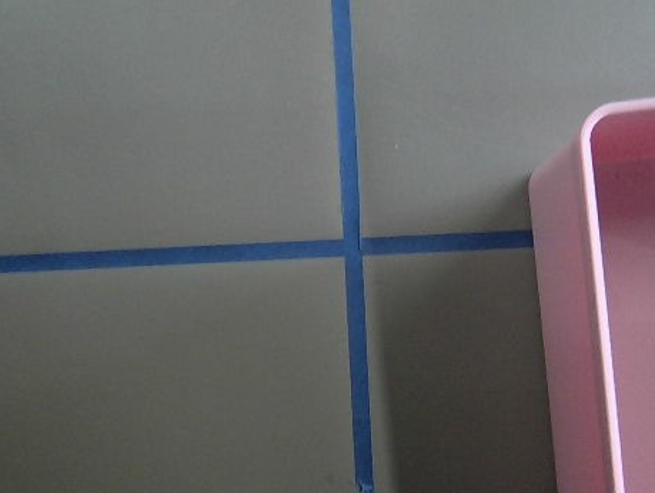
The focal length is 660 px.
What's the distance to the spot at (454,189) from the camera position in millimetres? Leave out the unit.
Answer: 369
Please tell me the depth of the spot at (36,429) as seen from the camera. I need it in millimetres. Leave out the unit.
Answer: 367
So how far away from us is the spot at (597,335) in this picture in millimetres? Leave out the unit.
Answer: 264
